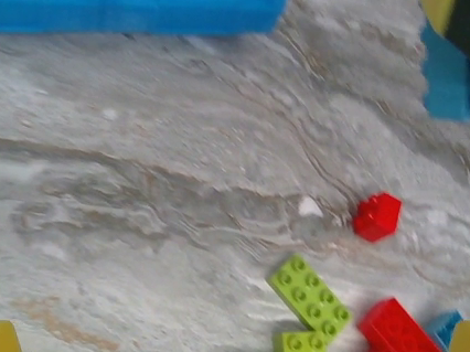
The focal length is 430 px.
Question: Measured horizontally, which is nearer the right border of the photo: the lime green brick located at <296, 281> or the red plastic brick located at <387, 326>?
Answer: the red plastic brick

Question: To look directly at the red plastic brick located at <387, 326>, should a person facing the camera head-on turn left or right?
Answer: left

